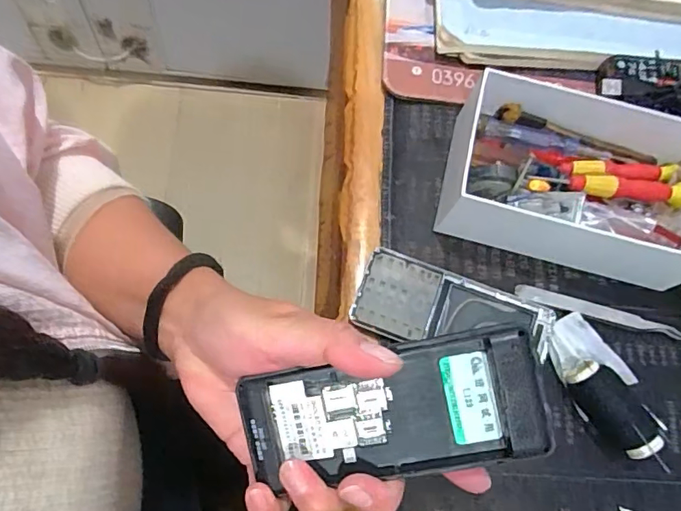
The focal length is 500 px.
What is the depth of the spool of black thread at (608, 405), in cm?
31.7
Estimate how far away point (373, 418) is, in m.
0.216
